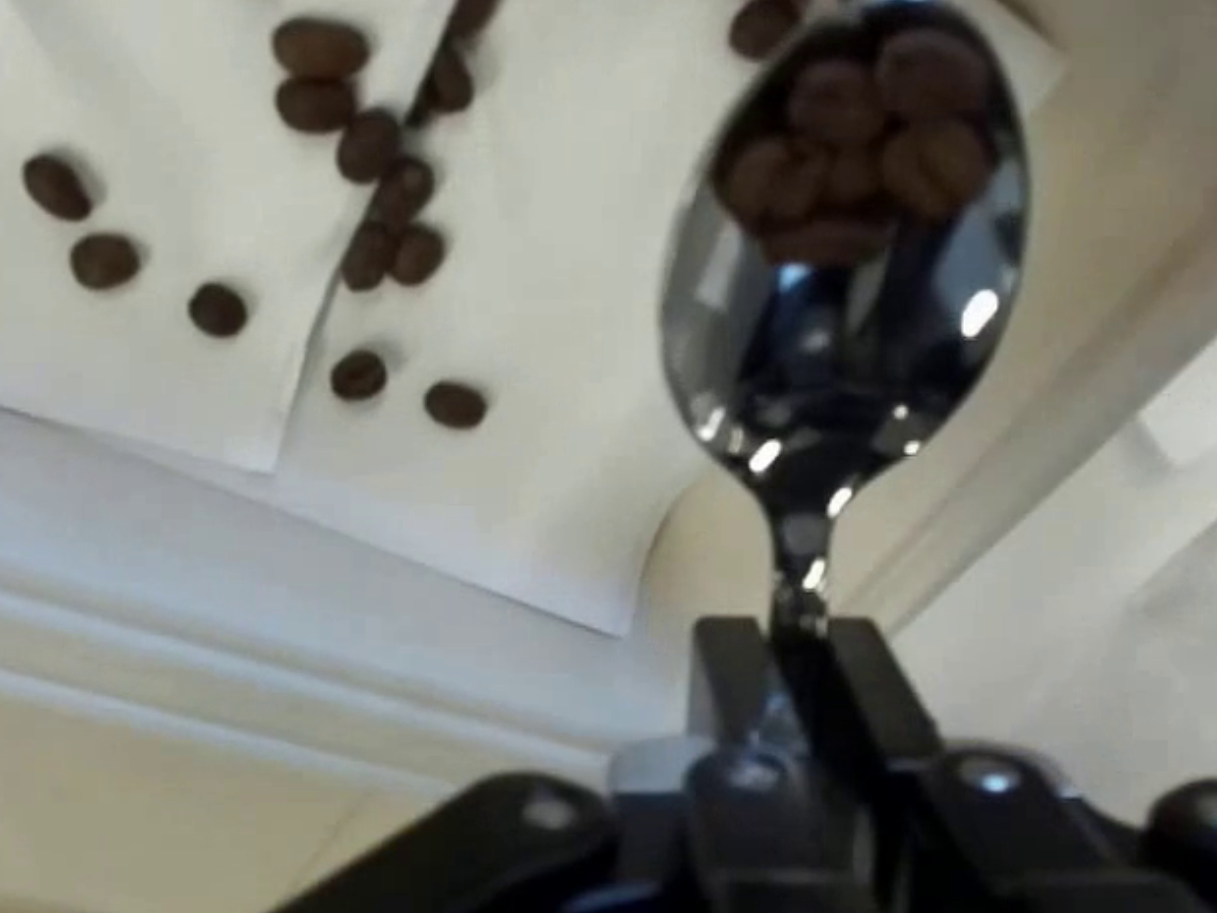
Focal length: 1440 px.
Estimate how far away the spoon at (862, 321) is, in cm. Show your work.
True size ~ 3.6 cm
Edge pixels: (683, 211), (972, 388)
Size in the image = sqrt((972 - 683)**2 + (388 - 211)**2) = 339 px
Distance from the camera = focal length * true size / size in the image = 1440 * 3.6 / 339 = 15.3 cm
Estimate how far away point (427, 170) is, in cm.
20.2
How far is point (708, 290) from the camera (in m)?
0.15
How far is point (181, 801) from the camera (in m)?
0.29
